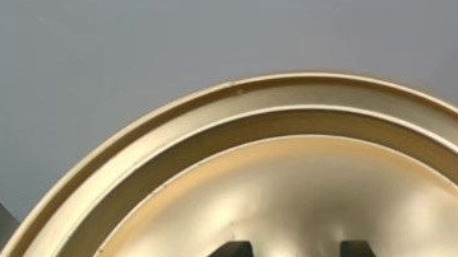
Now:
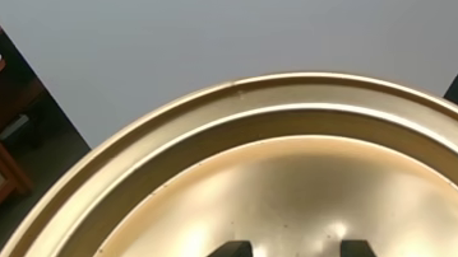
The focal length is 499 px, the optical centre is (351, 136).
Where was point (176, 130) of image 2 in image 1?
moved
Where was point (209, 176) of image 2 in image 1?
moved
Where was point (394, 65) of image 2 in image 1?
[311, 41]
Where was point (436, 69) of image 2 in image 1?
[360, 49]
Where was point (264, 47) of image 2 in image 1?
[147, 9]
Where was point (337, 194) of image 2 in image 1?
moved
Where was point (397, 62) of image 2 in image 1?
[314, 39]
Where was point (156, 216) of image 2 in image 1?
moved
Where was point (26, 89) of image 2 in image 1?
out of view
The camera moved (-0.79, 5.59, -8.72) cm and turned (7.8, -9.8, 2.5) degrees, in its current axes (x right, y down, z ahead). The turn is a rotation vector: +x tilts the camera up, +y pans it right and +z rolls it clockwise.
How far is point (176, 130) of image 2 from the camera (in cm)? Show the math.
Match in image 1: it moved, so can't triangulate
Estimated depth: about 15.3 cm
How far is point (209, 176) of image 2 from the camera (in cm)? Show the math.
Match in image 1: it moved, so can't triangulate
Estimated depth: about 15.5 cm
